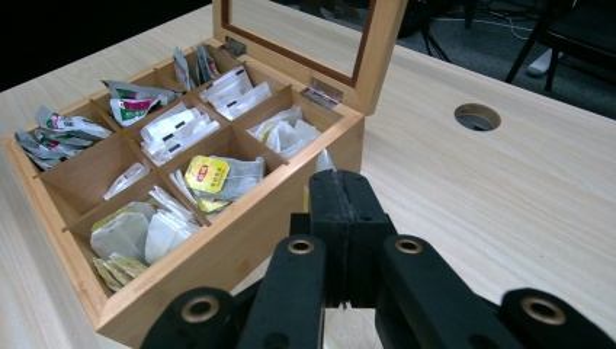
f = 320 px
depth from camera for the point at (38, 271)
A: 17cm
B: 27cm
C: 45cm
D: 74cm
B

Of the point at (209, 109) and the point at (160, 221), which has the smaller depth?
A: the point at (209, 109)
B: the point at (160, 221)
B

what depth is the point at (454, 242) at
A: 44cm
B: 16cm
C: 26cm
C

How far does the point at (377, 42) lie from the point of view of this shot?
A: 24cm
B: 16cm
A

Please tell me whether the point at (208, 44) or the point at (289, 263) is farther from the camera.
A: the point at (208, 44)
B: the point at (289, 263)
A

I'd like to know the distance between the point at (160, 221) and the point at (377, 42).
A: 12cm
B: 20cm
B

